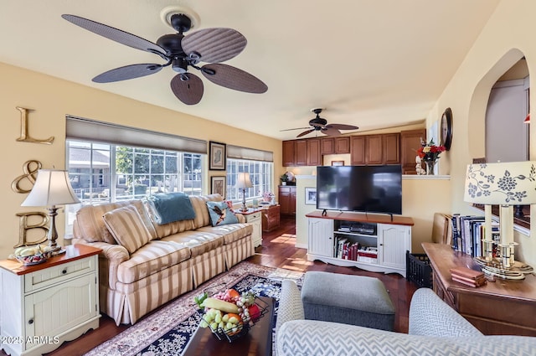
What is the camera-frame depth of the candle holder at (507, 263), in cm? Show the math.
Edge pixels: (479, 267), (532, 267)
Physical size across the view ~ 30.1 cm
Apparent size = 532 - 479 = 53 px
Focal length ~ 240 px
Depth = focal length * physical size / apparent size = 240 * 30.1 / 53 = 136.3 cm
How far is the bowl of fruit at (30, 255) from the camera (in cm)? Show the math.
Edge pixels: (13, 256), (51, 252)
Physical size across the view ~ 28.2 cm
Apparent size = sqrt((51 - 13)**2 + (256 - 252)**2) = 38 px
Depth = focal length * physical size / apparent size = 240 * 28.2 / 38 = 178.1 cm
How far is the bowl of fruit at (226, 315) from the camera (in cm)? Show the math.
Edge pixels: (195, 303), (267, 303)
Physical size across the view ~ 39.1 cm
Apparent size = 267 - 195 = 72 px
Depth = focal length * physical size / apparent size = 240 * 39.1 / 72 = 130.3 cm
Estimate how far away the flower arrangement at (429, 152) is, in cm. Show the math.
Edge pixels: (417, 150), (445, 150)
Physical size across the view ~ 37.8 cm
Apparent size = 445 - 417 = 28 px
Depth = focal length * physical size / apparent size = 240 * 37.8 / 28 = 324.0 cm
